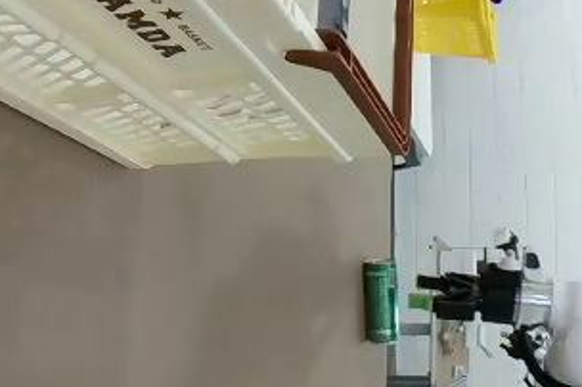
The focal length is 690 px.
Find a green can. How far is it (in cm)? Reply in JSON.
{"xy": [378, 273], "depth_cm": 110.1}
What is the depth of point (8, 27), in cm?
27.4
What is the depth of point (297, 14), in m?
0.270
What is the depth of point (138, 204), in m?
0.500
